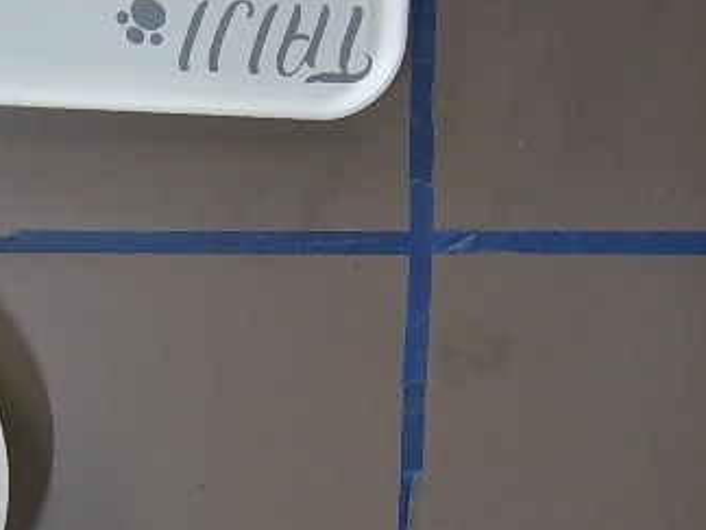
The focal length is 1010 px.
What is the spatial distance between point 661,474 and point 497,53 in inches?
7.79

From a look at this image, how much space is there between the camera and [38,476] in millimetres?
434

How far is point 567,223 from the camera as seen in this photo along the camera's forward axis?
1.469 feet

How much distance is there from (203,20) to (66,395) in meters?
0.17

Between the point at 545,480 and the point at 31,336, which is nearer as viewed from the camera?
the point at 31,336

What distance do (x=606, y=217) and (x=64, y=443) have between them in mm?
255

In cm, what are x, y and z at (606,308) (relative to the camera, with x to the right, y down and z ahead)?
(10.9, 1.9, 45.3)

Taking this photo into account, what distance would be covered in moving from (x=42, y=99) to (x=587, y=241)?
9.37 inches

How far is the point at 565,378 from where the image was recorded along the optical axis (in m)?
0.45

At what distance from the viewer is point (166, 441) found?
438 millimetres

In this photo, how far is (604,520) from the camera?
462 mm

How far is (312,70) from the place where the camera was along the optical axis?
0.43 meters

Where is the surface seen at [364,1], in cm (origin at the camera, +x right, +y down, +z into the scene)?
(0.4, -10.9, 42.8)

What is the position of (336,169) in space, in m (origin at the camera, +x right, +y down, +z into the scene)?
(-0.007, -0.041, 0.435)

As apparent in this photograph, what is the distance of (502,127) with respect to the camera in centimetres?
44.1

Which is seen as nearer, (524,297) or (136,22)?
(136,22)

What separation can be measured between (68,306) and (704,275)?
27.5cm

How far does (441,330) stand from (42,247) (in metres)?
0.18

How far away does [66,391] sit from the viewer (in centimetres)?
43.2

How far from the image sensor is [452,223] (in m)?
0.44
